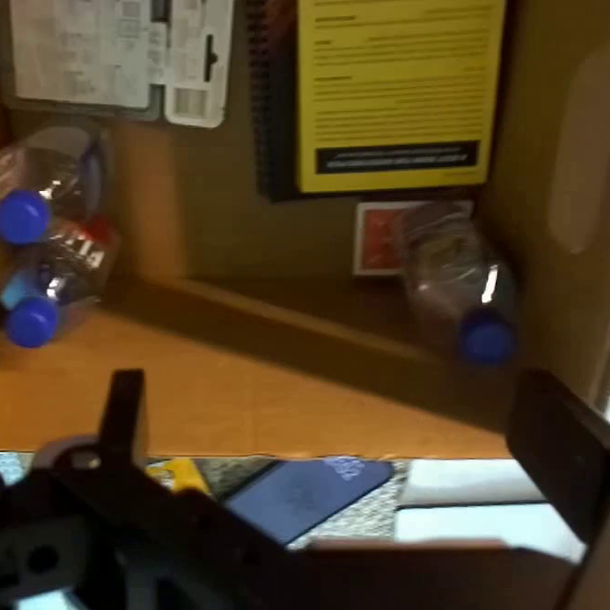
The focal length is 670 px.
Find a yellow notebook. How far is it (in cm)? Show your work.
Pixel: (401, 91)
Endpoints: (250, 101), (498, 101)
Size in the image = 498 - 250 = 248 px
True size ~ 18.2 cm
Distance = focal length * true size / size in the image = 670 * 18.2 / 248 = 49.2 cm
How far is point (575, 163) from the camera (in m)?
0.354
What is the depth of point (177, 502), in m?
0.096
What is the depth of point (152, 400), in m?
0.435
